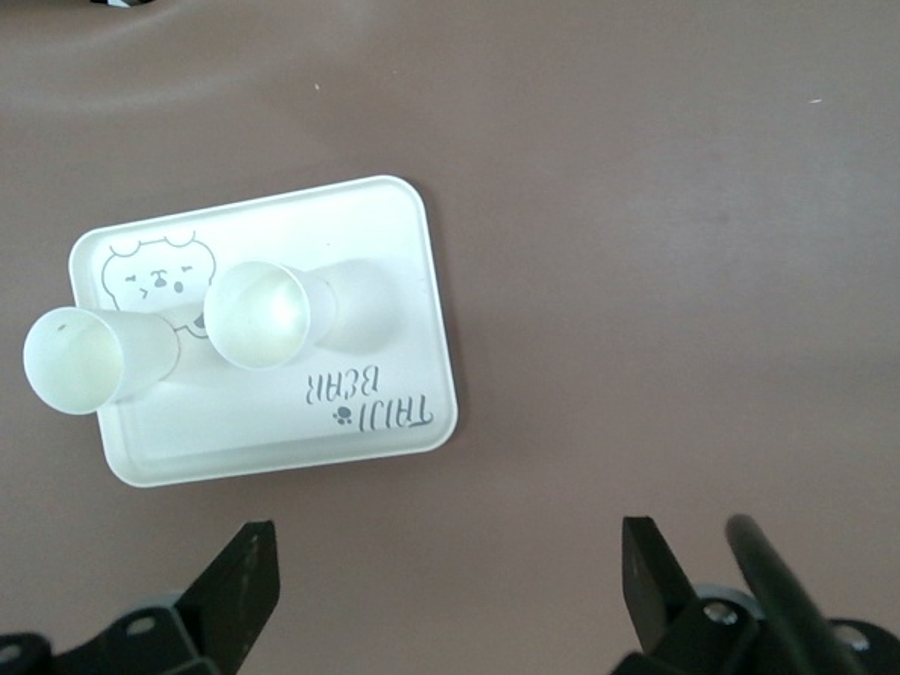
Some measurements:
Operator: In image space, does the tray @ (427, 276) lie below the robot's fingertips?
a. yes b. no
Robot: b
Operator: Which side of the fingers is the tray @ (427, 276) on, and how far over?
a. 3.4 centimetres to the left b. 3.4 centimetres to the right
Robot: a
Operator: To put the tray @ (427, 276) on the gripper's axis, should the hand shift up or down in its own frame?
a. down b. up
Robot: b
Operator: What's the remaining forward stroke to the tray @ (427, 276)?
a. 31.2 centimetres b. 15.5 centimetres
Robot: a
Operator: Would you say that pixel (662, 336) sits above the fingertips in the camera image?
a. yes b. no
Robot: a
